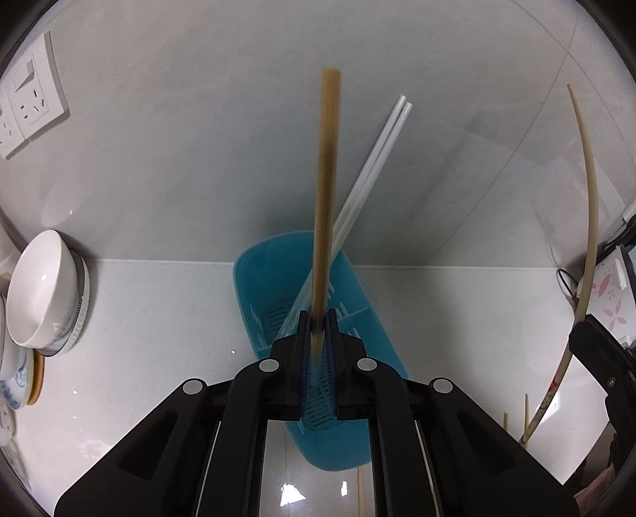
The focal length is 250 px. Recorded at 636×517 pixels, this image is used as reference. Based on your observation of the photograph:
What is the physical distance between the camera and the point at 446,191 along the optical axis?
7.94 inches

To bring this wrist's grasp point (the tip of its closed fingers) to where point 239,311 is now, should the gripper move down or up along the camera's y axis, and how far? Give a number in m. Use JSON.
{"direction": "down", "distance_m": 0.024}

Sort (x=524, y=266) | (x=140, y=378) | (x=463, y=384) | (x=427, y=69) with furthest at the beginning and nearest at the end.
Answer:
(x=524, y=266) > (x=463, y=384) > (x=140, y=378) > (x=427, y=69)

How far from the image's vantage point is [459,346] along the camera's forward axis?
10.90 inches

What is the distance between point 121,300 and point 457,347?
465 mm

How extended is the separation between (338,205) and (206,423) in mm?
199

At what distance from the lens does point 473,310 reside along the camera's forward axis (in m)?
0.31

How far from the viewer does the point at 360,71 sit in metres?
0.11

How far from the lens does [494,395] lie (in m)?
0.24

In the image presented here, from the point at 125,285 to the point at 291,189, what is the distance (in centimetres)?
27.4

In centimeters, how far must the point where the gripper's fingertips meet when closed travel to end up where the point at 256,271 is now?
7.1

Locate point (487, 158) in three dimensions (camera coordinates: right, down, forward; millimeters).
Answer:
(151, -91, 161)

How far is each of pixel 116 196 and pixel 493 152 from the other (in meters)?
0.36

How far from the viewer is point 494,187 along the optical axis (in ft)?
0.62

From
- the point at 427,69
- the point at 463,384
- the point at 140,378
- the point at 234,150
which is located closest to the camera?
the point at 427,69

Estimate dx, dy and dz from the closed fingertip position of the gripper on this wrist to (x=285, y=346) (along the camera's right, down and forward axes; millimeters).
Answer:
(-12, -1, -38)

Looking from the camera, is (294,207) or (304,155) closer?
(304,155)

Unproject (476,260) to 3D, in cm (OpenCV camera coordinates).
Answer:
(24.9, -0.2, 32.2)

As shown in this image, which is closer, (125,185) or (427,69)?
(427,69)

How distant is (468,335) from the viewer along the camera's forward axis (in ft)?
0.94

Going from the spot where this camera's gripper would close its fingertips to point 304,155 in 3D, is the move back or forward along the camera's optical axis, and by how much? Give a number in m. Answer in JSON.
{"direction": "forward", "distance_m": 0.041}

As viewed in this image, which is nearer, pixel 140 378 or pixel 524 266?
pixel 140 378

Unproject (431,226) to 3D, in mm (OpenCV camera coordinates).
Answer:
(129, -39, 249)

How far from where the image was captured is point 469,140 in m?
0.15

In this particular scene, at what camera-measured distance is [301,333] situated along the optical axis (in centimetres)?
10.0

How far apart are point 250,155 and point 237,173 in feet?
0.07

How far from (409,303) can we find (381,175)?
0.603 feet
